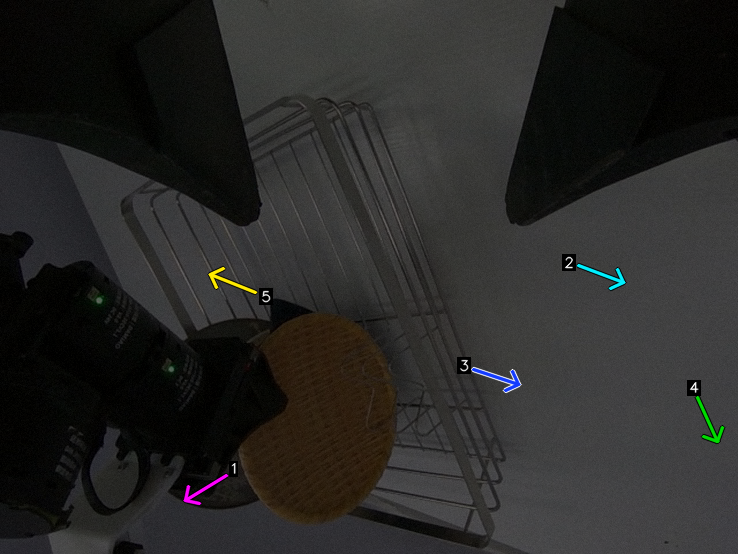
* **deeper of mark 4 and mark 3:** mark 3
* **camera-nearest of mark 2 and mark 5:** mark 2
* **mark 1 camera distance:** 47.0cm
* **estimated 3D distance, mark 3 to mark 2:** 14.5cm
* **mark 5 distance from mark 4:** 58.6cm
